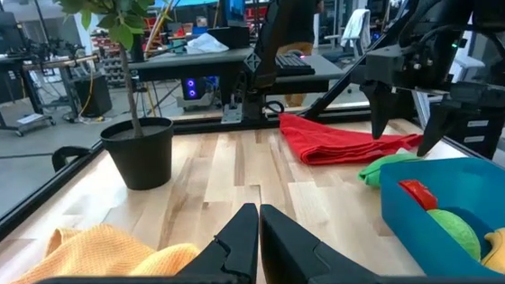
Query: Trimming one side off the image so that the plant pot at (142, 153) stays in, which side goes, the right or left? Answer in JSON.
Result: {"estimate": "right"}
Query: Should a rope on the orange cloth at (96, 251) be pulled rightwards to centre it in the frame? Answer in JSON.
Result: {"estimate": "yes"}
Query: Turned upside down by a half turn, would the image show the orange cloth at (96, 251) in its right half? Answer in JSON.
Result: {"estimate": "yes"}
